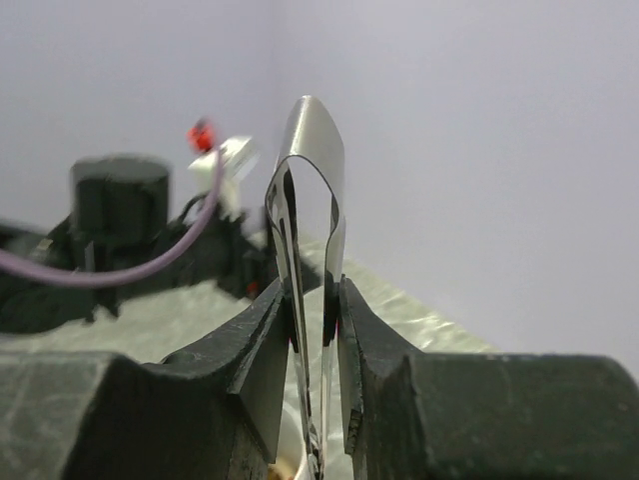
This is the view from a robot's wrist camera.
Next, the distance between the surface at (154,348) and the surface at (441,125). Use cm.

About 54.8 centimeters apart.

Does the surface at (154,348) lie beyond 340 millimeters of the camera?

yes

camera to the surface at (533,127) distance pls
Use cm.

Maybe 48.4 centimeters.

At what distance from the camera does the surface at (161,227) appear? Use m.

Close to 0.316 meters.

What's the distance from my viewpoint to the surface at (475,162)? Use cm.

Roughly 55.7 centimeters.

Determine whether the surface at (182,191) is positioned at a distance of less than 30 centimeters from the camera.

no

